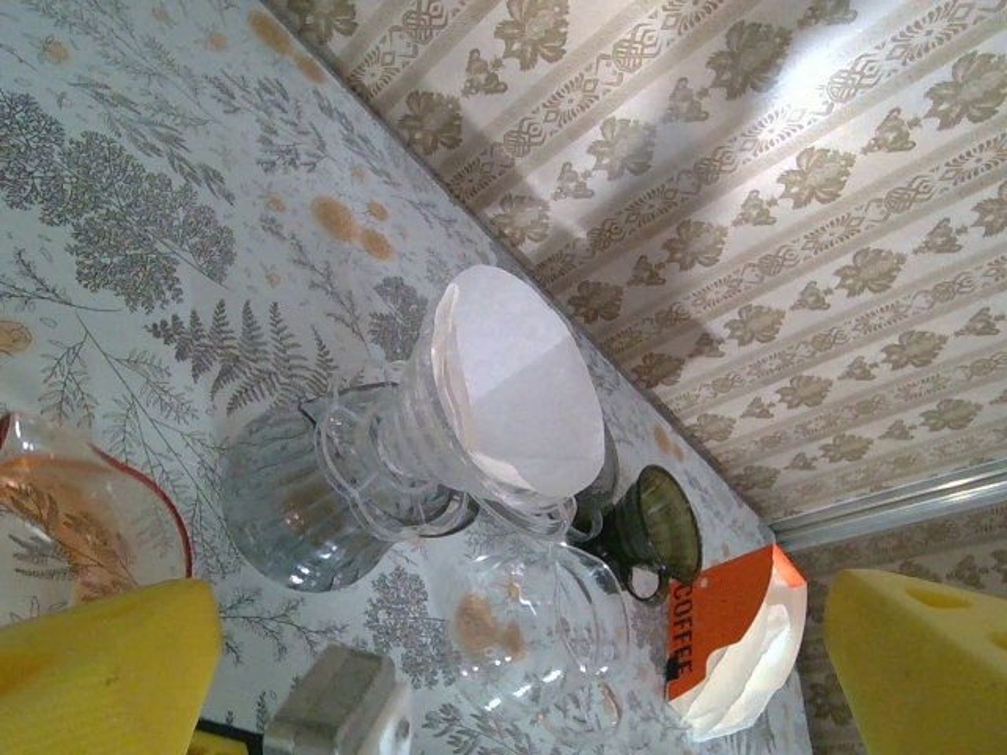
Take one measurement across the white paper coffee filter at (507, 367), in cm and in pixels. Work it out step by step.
Real size ≈ 10.1 cm
Edges: (471, 268), (555, 495)
Size in the image = √((555 - 471)² + (495 - 268)²) = 242 px
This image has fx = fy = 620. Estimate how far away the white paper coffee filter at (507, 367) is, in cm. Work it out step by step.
Distance from the camera = focal length × real size / size in the image = 620 × 10.1 / 242 = 25.9 cm
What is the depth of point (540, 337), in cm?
30.2
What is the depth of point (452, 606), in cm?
42.2
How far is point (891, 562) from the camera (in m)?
0.896
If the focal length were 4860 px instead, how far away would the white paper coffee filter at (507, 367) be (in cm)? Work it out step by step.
Distance from the camera = focal length × real size / size in the image = 4860 × 10.1 / 242 = 202.8 cm
